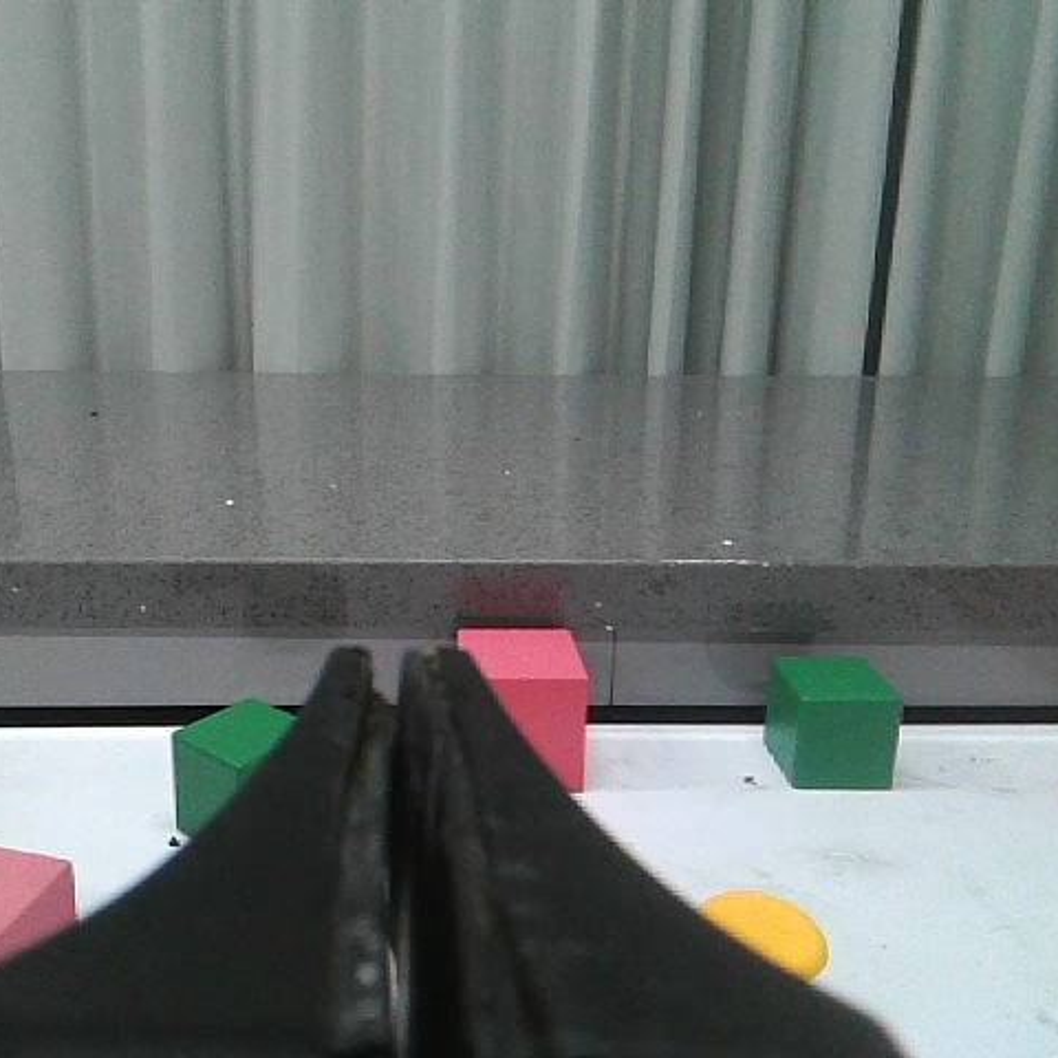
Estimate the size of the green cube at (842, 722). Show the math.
Physical span ≈ 6.3 cm
Endpoints: (765, 722), (900, 722)
Span in pixels = 900 − 765 = 135 px
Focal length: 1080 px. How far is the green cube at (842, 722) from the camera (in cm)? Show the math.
Distance = focal length × physical span / span in pixels = 1080 × 6.3 / 135 = 50.4 cm
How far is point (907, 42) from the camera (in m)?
1.13
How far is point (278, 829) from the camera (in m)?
0.08
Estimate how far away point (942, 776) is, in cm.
54.2
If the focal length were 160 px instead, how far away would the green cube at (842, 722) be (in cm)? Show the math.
Distance = focal length × physical span / span in pixels = 160 × 6.3 / 135 = 7.5 cm
